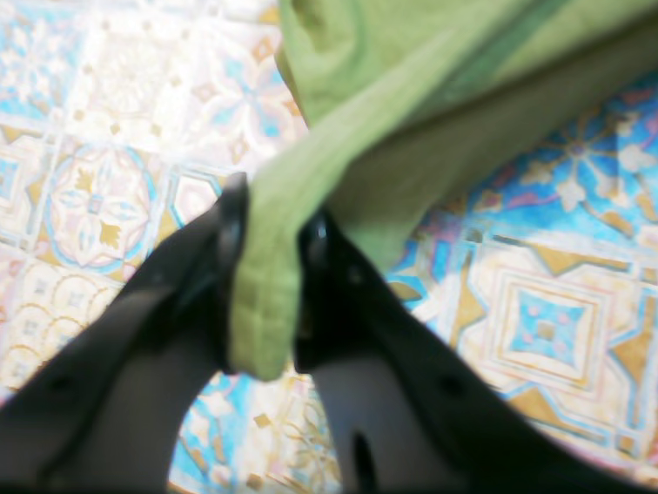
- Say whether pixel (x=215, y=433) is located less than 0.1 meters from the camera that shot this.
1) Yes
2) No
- 2
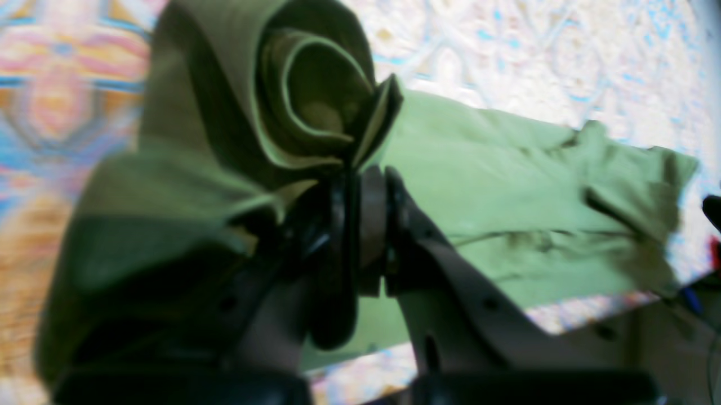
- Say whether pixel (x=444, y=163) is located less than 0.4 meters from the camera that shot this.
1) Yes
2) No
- 1
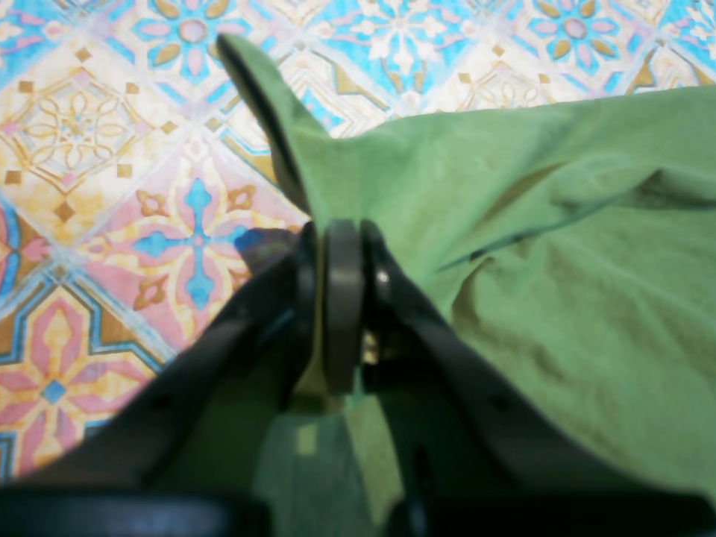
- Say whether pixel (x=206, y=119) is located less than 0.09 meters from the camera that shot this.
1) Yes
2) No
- 2
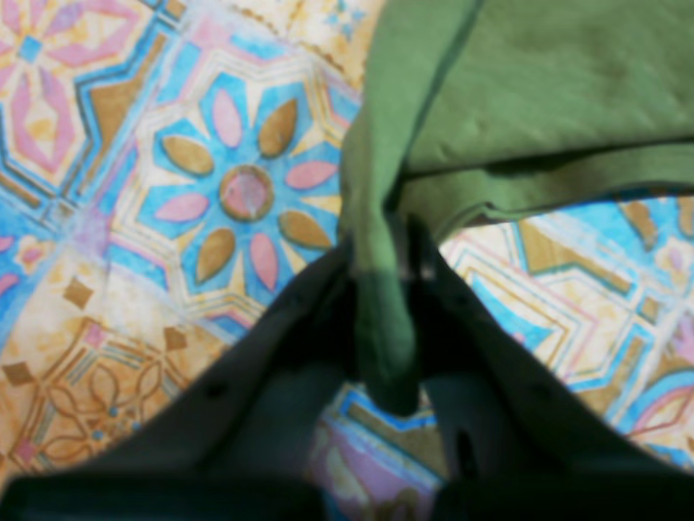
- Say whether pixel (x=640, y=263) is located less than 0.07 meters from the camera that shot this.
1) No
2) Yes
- 1
